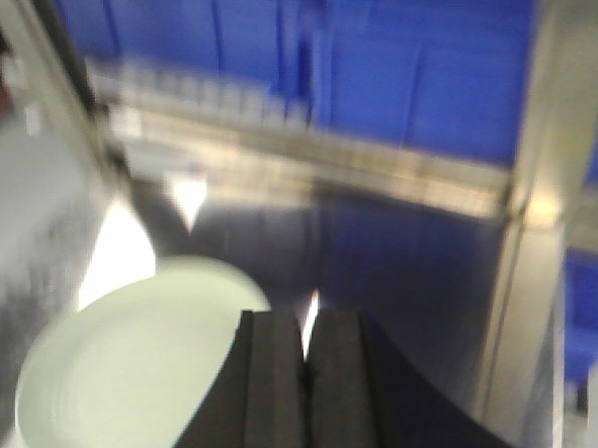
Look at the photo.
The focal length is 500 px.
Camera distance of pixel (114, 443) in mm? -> Approximately 426 mm.
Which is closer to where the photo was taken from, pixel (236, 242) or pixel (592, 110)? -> It's pixel (592, 110).
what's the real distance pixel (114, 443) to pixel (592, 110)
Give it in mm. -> 498 mm
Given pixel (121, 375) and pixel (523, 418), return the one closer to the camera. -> It looks like pixel (523, 418) is nearer.
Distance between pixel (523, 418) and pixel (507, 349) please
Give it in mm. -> Approximately 61 mm.
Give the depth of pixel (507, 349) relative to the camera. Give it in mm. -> I'd say 441 mm.
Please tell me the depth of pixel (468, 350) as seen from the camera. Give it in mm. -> Its depth is about 446 mm.
